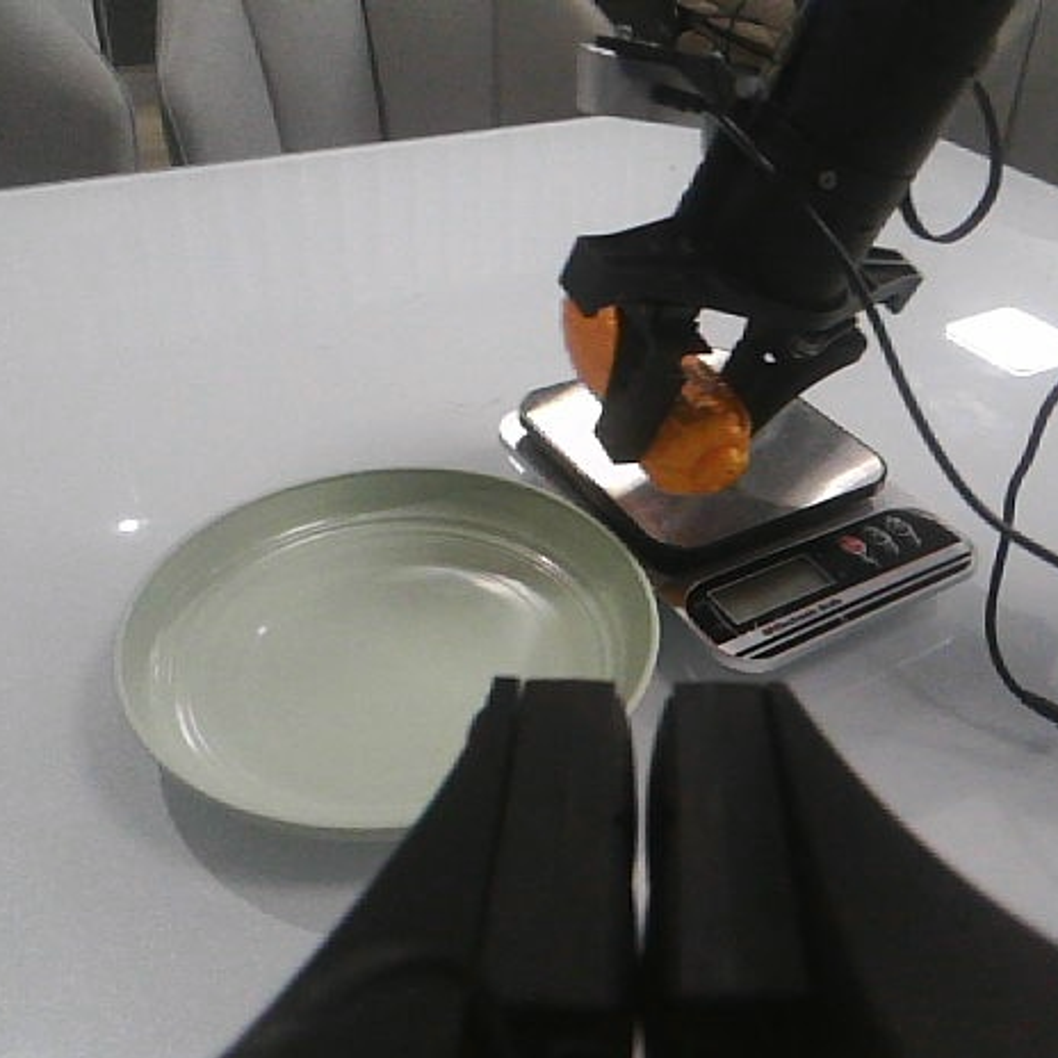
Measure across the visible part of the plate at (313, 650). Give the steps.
Real size ≈ 19.2 cm
Opposite edges: (153, 756), (594, 522)
Size in pixels = √((594 - 153)² + (756 - 522)²) = 499 px
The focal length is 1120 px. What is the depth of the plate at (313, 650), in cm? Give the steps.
Depth = focal length · real size / size in pixels = 1120 · 19.2 / 499 = 43.1 cm
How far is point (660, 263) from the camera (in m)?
0.370
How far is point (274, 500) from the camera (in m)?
0.477
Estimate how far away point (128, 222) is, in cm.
75.7
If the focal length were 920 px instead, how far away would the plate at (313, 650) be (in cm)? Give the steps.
Depth = focal length · real size / size in pixels = 920 · 19.2 / 499 = 35.4 cm
